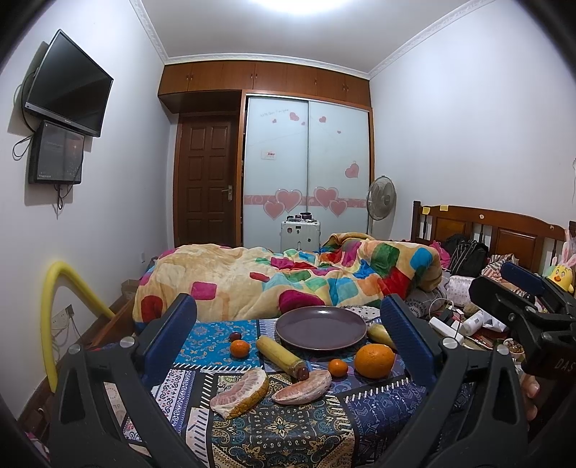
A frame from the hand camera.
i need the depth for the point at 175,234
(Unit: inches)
107.1
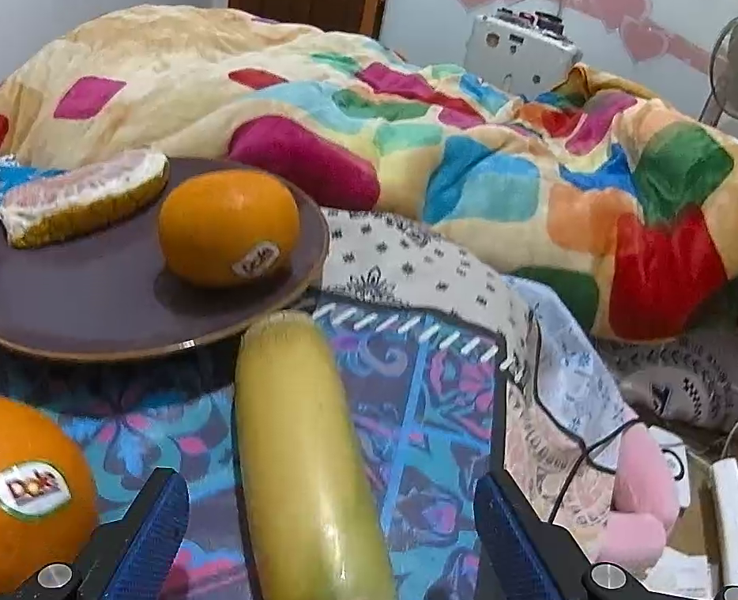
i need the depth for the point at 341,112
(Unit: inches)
22.1
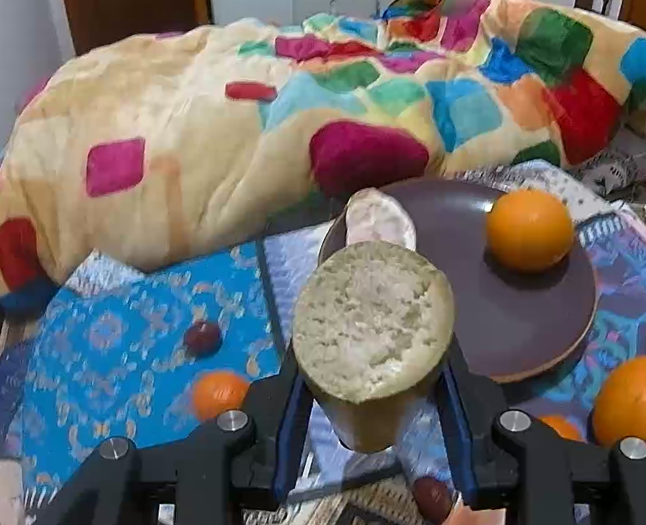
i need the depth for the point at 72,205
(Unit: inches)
18.8
